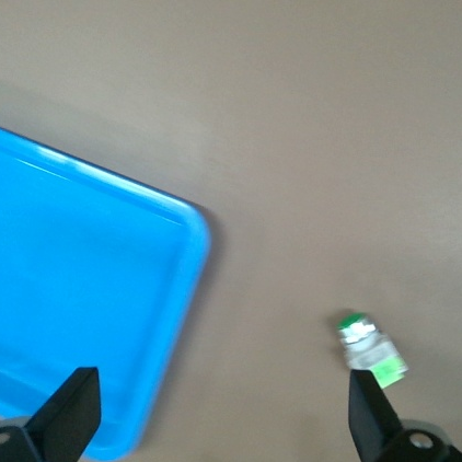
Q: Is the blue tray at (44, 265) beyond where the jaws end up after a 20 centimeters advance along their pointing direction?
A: Yes.
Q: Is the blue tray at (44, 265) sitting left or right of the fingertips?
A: Left.
